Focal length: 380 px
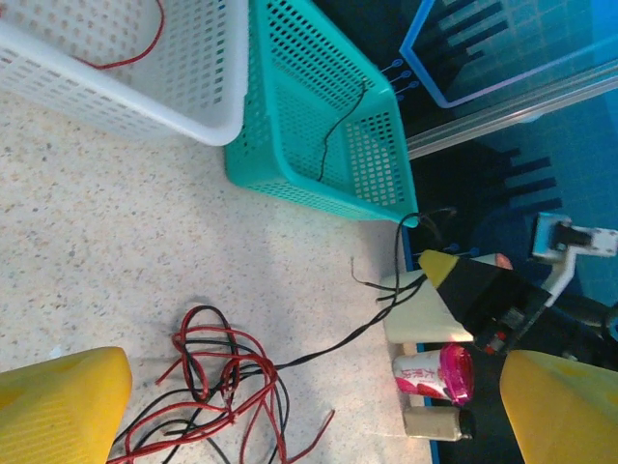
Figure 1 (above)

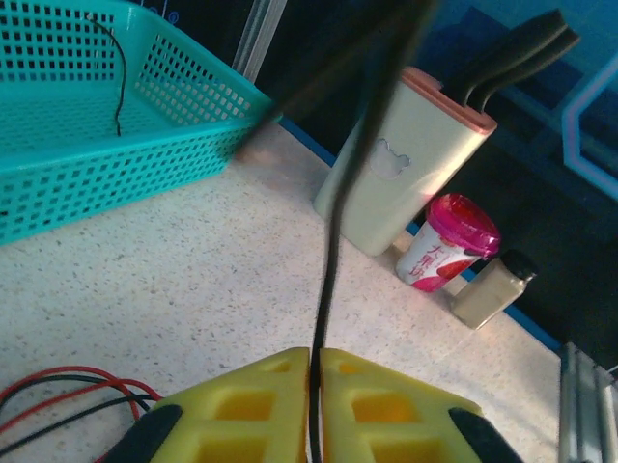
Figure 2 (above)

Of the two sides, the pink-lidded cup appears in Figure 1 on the right.
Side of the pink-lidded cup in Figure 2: right.
